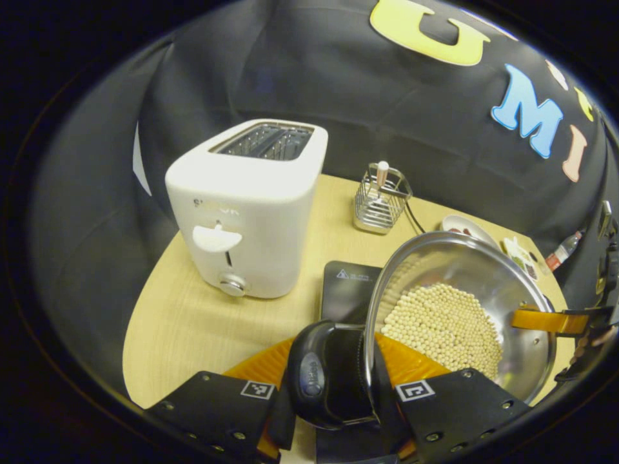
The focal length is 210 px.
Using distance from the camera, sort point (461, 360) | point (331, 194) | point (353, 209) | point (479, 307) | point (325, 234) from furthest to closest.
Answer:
point (331, 194)
point (353, 209)
point (325, 234)
point (479, 307)
point (461, 360)

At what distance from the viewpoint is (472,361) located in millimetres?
140

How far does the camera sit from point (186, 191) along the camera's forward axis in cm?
13.2

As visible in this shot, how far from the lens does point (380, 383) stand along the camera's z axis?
0.069 m

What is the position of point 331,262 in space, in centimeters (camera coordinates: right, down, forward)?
(2.6, 4.1, 23.8)

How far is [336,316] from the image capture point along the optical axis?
0.615 ft

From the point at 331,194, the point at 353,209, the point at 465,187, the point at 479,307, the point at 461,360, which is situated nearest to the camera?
the point at 461,360

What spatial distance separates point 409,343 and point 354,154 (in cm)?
49.5

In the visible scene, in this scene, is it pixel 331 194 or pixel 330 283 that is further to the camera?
pixel 331 194

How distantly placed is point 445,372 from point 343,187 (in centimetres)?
47.5

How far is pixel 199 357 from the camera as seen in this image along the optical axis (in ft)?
0.540

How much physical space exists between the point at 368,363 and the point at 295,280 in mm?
161

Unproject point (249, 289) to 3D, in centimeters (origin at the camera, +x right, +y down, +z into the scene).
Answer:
(-6.8, 7.1, 21.2)

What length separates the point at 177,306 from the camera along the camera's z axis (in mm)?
207

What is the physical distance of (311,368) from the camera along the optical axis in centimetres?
8.5

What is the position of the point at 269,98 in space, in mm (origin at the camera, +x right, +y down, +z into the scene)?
(-111, -366, 395)

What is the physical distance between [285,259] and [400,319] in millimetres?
136

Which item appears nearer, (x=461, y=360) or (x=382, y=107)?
(x=461, y=360)

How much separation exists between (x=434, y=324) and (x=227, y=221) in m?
0.245

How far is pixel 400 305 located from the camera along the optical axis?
19.5 centimetres

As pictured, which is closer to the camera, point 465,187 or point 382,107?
point 382,107

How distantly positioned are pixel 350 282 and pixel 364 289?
0.71 inches

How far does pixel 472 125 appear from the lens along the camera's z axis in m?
0.362
